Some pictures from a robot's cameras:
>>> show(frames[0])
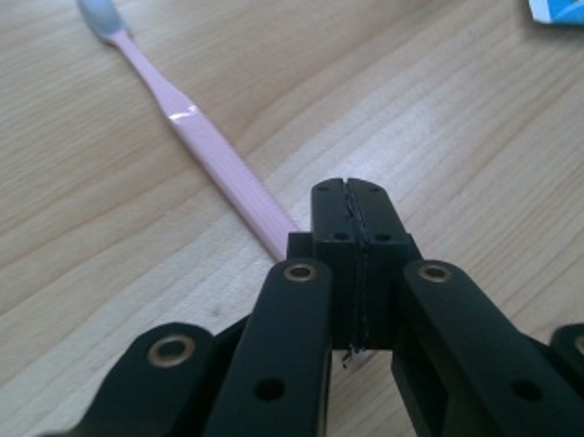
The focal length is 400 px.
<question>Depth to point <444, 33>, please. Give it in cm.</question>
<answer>approx. 17.6 centimetres</answer>
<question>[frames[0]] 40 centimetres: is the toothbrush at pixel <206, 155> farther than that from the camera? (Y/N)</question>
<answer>N</answer>
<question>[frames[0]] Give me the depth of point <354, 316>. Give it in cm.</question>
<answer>approx. 8.3 centimetres</answer>
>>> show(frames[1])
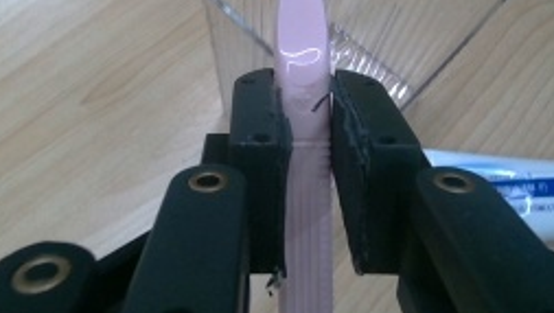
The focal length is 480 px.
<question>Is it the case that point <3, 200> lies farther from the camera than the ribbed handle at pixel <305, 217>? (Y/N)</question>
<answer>Y</answer>
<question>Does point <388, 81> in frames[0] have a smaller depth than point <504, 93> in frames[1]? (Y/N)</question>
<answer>Y</answer>
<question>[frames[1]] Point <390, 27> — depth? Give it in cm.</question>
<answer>approx. 27.5 centimetres</answer>
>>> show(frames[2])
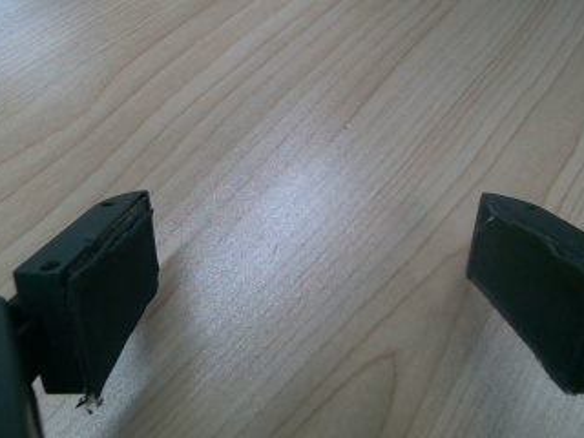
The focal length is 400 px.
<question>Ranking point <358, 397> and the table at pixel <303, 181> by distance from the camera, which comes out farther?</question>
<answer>the table at pixel <303, 181></answer>
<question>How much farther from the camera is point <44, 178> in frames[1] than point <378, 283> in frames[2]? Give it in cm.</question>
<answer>14.9 centimetres</answer>
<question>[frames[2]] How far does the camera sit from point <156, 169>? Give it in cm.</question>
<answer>approx. 12.4 centimetres</answer>
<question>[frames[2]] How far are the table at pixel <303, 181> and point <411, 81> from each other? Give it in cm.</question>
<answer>approx. 5.9 centimetres</answer>
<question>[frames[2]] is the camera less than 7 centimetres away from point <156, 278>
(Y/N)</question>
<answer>N</answer>
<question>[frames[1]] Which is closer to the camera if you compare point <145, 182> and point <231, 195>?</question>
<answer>point <231, 195></answer>
